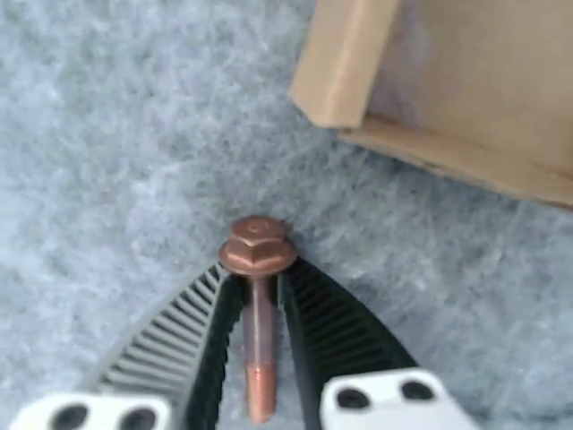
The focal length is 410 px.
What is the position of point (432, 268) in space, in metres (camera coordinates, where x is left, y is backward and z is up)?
(-0.049, -0.129, -0.018)

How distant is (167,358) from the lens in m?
0.085

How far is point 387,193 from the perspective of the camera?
0.119m

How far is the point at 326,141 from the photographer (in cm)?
11.3

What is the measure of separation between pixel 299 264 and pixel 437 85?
0.062 metres

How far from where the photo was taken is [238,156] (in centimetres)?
11.2

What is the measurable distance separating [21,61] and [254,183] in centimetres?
6.5

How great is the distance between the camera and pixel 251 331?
118 mm

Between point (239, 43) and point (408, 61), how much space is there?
45mm

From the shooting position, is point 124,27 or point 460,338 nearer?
point 124,27

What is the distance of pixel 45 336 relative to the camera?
129 millimetres

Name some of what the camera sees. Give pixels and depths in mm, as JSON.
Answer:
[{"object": "copper bolt", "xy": [257, 322], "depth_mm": 117}]

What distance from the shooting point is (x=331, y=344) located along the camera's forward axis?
9.1cm

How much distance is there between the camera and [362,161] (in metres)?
0.115

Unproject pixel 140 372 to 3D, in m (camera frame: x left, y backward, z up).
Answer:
(0.028, -0.082, -0.032)

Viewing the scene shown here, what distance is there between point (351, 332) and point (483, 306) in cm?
6.6
